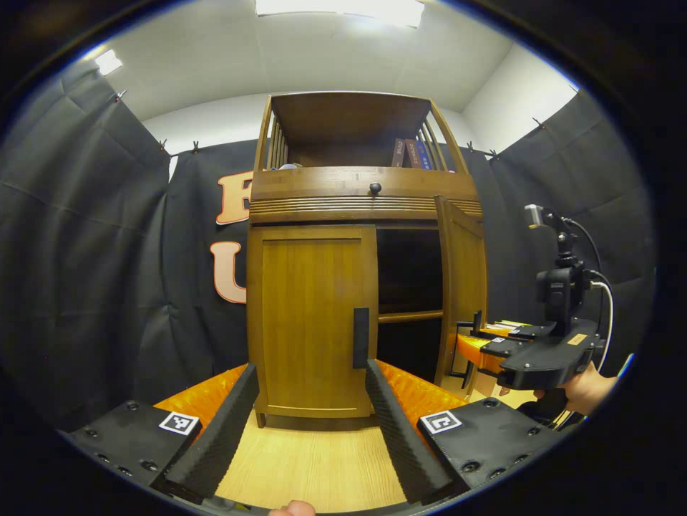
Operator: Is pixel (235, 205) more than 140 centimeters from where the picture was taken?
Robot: nope
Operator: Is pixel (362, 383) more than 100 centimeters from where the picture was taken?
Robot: nope
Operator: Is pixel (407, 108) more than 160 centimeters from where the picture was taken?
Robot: nope
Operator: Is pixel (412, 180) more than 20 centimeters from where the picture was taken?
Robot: yep
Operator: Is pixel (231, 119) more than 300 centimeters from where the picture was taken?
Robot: nope
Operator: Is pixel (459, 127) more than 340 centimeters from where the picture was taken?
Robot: nope
